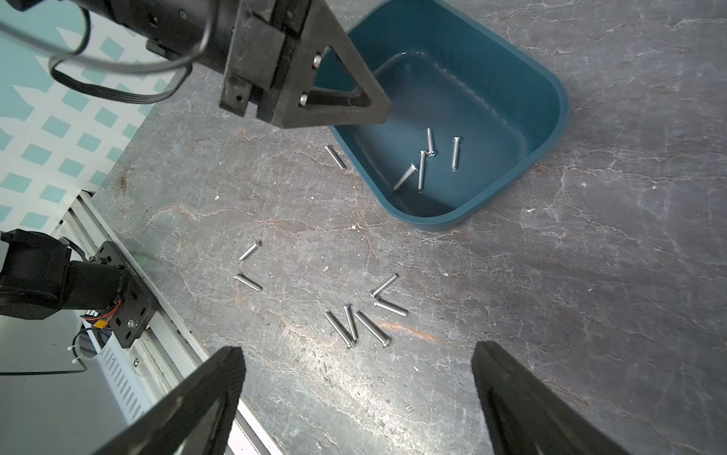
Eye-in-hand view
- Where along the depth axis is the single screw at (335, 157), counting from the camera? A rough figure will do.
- About 13 inches
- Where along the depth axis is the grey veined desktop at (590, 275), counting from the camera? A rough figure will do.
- About 8 inches
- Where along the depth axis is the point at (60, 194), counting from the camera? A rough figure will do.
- About 21 inches
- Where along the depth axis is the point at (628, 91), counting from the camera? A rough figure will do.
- About 9 inches
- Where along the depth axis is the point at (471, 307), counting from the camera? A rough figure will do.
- About 9 inches
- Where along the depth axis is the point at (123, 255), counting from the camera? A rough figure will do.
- About 17 inches
